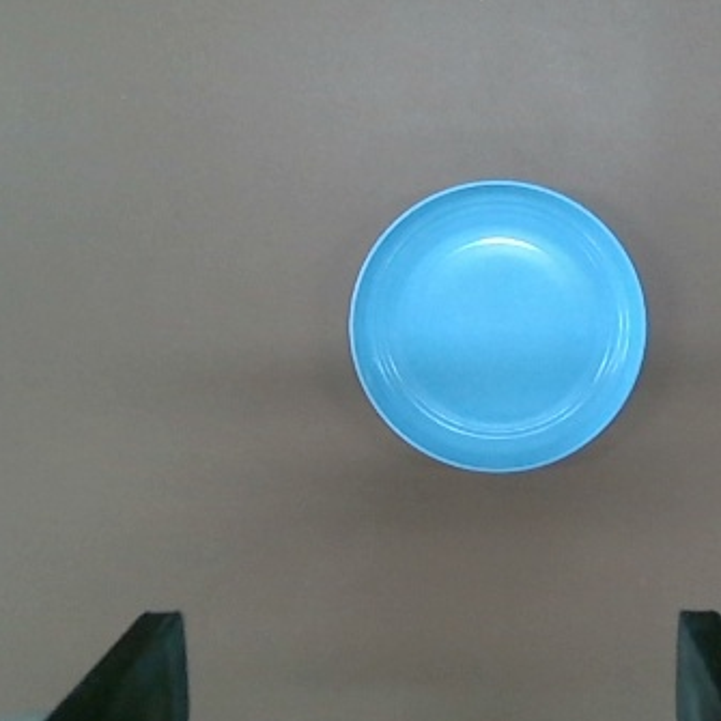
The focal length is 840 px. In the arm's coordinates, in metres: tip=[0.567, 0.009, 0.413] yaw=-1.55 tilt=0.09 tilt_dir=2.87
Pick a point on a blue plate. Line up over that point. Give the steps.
Blue plate: at (496, 304)
Going straight down, the gripper lands at: (486, 300)
Error right in the image ≈ 0.006 m
Error up in the image ≈ -0.003 m
Image right, in the arm's axes = (cos(yaw), sin(yaw)) = (cos(-1.55), sin(-1.55)) = (0.021, -1.000)
Image up, in the arm's axes = (-sin(yaw), cos(yaw)) = (1.000, 0.021)
Move = error right * image right + error up * image up = 0.006 * (0.021, -1.000) + (-0.003) * (1.000, 0.021) = (-0.003, -0.006) m
New position = tip + move = (0.567, 0.009) + (-0.003, -0.006) = (0.564, 0.003) m
Length of the move = sqrt((-0.003)^2 + (-0.006)^2) = 0.007 m
Already lined up (within 0.02 m)? 0.007 < 0.02, so yes
